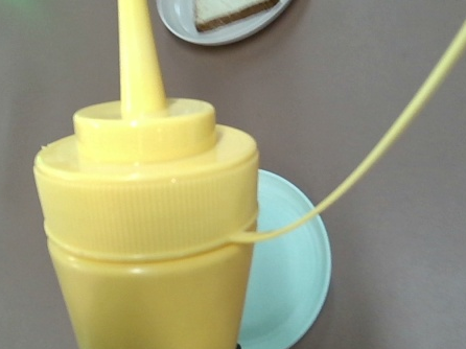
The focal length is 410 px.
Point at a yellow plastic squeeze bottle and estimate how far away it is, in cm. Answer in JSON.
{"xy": [147, 191], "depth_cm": 9.2}
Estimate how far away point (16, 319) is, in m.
0.532
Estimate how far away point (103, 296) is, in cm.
9.9
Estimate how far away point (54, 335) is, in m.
0.500
